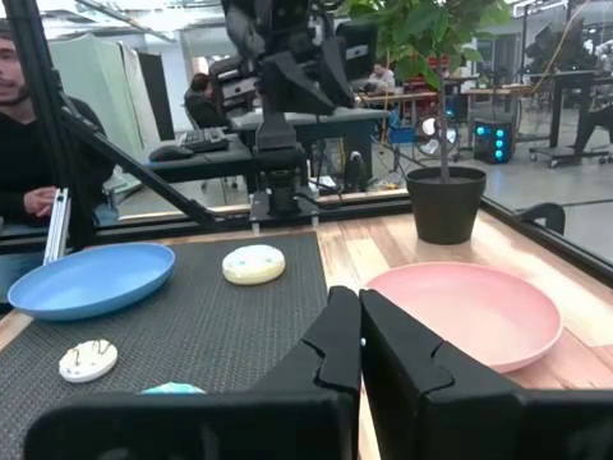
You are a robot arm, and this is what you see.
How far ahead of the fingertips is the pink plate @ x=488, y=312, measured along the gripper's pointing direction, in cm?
27.7 cm
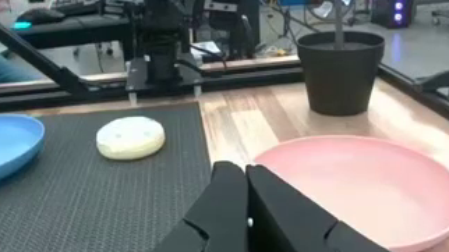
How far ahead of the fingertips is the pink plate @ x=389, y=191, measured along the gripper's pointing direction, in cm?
27.6 cm
